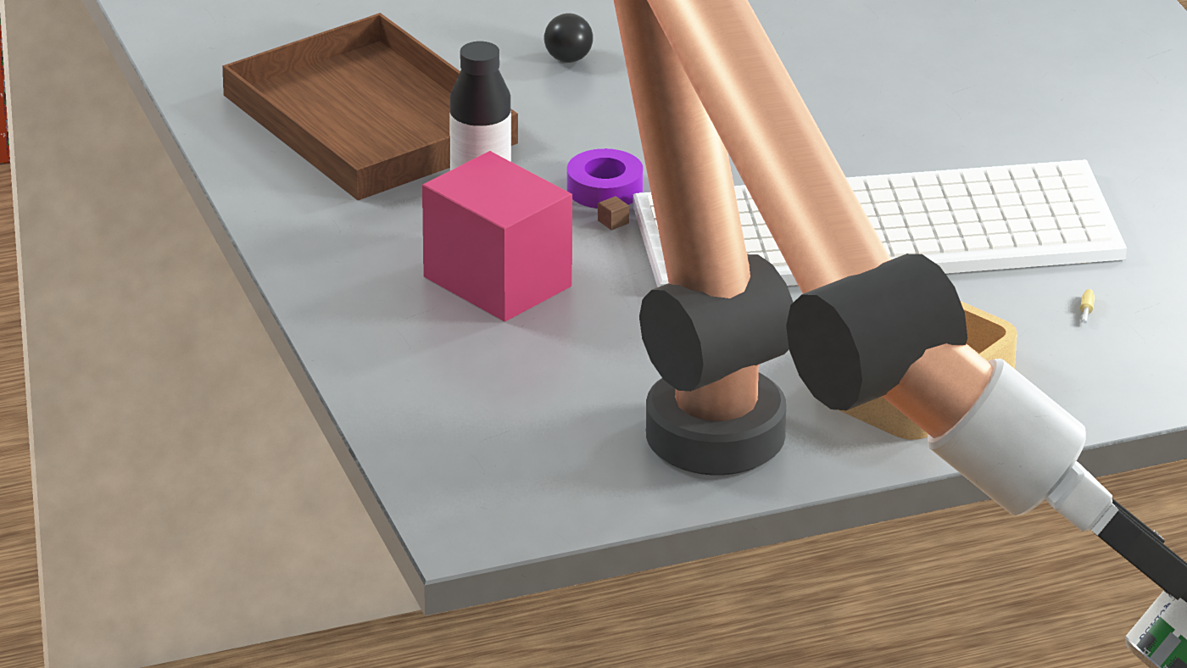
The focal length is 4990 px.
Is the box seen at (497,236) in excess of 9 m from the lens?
No.
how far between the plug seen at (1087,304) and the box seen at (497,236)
0.44 m
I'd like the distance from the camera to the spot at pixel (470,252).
Its depth is about 3.70 m.
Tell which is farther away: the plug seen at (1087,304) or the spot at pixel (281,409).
The spot at pixel (281,409) lies farther out.
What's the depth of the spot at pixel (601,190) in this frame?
I'd estimate 3.83 m.
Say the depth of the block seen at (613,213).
It's about 3.81 m away.
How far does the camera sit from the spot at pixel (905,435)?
It's about 3.58 m away.
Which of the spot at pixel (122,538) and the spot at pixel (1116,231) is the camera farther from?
It's the spot at pixel (122,538).
